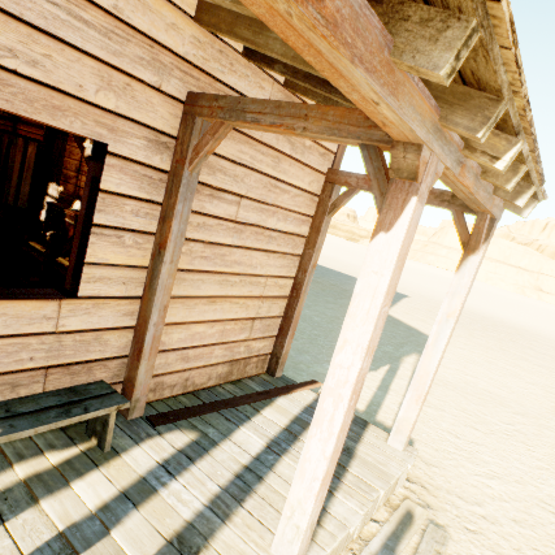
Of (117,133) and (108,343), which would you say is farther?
(108,343)

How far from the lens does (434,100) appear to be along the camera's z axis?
79.3 inches

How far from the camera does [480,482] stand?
17.8ft

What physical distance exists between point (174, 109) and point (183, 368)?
8.14 ft

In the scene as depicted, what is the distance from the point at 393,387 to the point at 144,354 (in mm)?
5795

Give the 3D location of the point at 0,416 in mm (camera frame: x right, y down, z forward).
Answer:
(-1735, 871, 2444)

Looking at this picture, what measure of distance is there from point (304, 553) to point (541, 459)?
5798 millimetres

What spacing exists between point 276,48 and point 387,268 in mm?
1553

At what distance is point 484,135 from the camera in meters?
2.07

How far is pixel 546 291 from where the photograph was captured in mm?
82195

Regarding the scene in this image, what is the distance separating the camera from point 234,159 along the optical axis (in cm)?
389

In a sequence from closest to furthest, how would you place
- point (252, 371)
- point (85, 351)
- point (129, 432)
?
1. point (85, 351)
2. point (129, 432)
3. point (252, 371)

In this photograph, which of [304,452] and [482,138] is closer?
[482,138]

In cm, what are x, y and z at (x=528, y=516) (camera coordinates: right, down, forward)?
(289, 279, 497)

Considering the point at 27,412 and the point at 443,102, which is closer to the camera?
the point at 443,102

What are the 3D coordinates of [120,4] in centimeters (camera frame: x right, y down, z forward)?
(-101, -172, 262)

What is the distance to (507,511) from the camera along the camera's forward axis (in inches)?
195

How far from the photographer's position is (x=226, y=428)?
13.0ft

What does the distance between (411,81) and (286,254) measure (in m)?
3.45

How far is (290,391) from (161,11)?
163 inches

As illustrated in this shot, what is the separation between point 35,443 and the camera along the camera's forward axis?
293 centimetres

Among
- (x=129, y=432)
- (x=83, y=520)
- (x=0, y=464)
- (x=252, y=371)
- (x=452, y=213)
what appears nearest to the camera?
(x=83, y=520)

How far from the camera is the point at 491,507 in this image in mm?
4917
